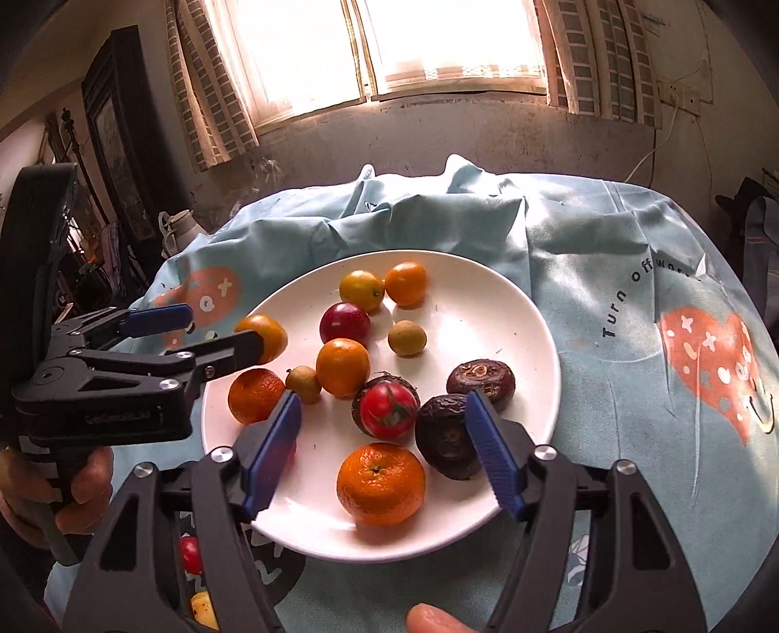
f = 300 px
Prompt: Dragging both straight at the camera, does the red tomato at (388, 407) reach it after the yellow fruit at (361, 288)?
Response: no

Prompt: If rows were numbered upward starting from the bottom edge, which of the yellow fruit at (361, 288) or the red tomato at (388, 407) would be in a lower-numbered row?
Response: the red tomato

